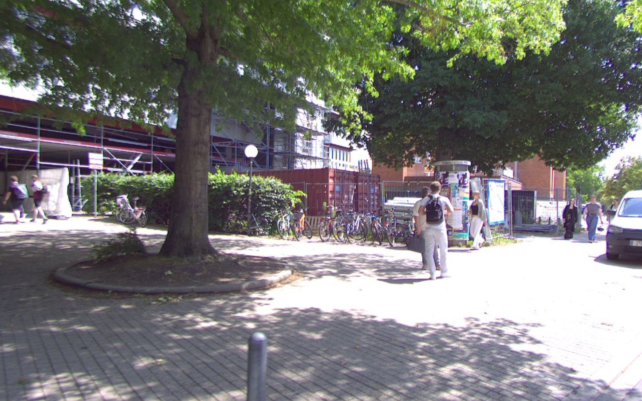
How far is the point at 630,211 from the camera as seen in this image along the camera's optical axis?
12456mm

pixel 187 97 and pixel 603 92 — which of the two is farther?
pixel 603 92

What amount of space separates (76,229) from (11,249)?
434 cm

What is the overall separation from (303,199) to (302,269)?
989 centimetres

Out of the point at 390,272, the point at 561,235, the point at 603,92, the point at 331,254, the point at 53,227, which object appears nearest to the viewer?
the point at 390,272

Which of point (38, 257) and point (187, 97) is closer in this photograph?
point (187, 97)

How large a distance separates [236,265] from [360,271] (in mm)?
2418

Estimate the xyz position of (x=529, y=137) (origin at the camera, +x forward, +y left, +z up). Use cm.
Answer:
(2810, -1319, 381)

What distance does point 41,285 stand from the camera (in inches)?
243

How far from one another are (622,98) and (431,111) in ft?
30.8

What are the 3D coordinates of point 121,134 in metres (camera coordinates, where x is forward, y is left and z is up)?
(28.42, 12.97, 4.11)

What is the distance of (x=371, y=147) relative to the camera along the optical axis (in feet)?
96.4

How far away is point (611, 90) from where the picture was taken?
22031mm

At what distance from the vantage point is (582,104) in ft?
82.2

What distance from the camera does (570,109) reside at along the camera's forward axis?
2324 centimetres

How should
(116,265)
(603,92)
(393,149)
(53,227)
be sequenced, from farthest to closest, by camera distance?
(393,149) → (603,92) → (53,227) → (116,265)

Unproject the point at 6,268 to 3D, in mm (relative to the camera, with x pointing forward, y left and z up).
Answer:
(7597, 5486, -1141)

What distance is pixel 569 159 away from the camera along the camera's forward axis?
2822cm

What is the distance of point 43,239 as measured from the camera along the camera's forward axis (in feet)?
38.2

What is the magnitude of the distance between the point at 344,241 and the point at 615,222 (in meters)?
7.48

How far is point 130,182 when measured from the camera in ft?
60.0

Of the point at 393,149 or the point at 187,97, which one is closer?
the point at 187,97

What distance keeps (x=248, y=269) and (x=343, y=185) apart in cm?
1154
